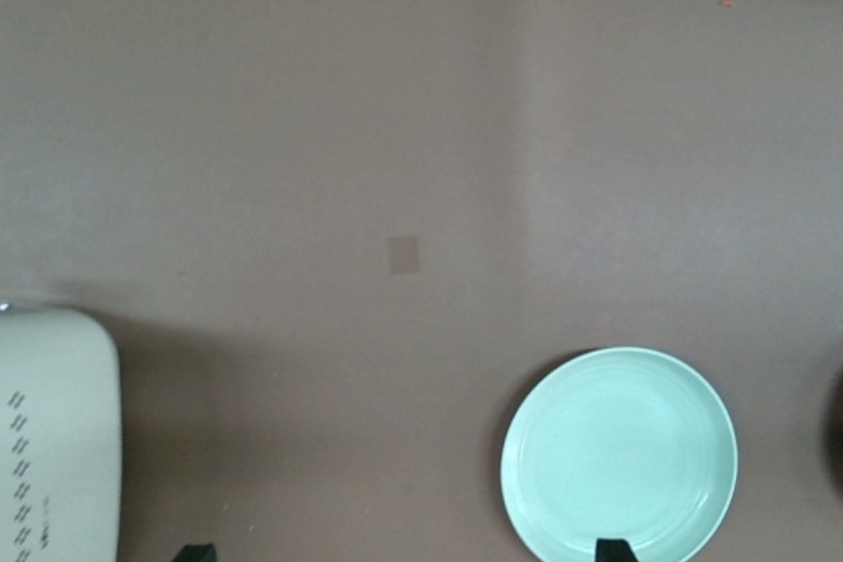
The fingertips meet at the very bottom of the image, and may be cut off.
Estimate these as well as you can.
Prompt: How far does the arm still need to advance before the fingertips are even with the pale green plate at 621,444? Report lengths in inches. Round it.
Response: 14 in.

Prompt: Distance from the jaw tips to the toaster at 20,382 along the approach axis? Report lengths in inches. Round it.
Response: 8 in.

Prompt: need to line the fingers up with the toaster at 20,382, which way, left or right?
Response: Left.

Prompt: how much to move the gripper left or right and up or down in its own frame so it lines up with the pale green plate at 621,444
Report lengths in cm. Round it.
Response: 15 cm to the right, then 8 cm down.

